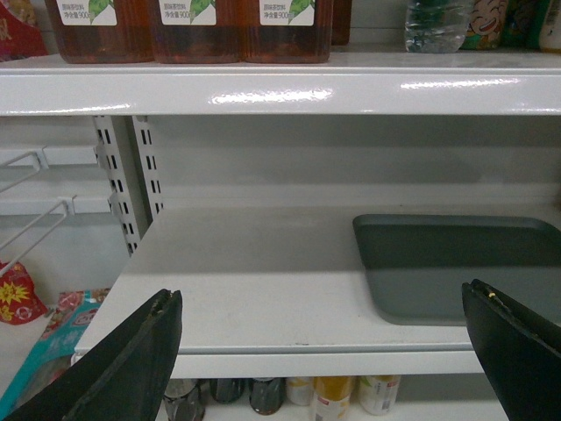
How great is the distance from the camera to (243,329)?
1.356ft

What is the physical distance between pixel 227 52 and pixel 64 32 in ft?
0.394

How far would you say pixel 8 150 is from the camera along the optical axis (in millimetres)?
544

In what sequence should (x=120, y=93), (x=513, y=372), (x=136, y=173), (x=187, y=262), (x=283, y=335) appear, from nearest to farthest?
(x=513, y=372) < (x=120, y=93) < (x=283, y=335) < (x=187, y=262) < (x=136, y=173)

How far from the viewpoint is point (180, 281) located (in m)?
0.487

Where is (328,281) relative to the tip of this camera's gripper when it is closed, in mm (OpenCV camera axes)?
(44, 63, 379)

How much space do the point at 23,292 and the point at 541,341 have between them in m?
0.832

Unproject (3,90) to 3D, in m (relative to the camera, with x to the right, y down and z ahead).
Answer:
(-0.173, -0.078, 0.214)

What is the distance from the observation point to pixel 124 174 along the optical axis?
1.981ft

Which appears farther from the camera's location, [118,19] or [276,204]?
[276,204]

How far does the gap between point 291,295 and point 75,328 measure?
17.74 inches

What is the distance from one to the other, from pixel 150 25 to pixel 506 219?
65.0 cm

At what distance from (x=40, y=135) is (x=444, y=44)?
22.96 inches

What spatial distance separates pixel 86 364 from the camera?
0.070 meters

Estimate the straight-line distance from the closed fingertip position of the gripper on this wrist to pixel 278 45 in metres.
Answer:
0.217

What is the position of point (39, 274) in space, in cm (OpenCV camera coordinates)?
(-47.6, 10.8, 67.2)

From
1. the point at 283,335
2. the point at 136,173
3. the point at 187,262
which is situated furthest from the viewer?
the point at 136,173

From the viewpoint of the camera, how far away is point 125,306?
17.55 inches

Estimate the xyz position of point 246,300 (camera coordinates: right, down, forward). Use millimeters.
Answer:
(-54, 105, 453)

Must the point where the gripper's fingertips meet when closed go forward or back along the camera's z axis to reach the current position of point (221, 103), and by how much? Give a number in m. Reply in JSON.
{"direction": "forward", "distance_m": 0.136}

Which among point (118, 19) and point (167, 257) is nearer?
point (118, 19)

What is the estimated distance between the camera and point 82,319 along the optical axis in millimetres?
667

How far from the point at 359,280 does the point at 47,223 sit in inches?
21.59

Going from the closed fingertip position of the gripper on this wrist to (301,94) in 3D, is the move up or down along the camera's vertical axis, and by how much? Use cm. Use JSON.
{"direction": "up", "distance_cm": 10.6}

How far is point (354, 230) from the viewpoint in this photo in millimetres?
598

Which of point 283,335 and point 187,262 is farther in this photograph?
point 187,262

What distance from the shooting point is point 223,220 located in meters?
0.619
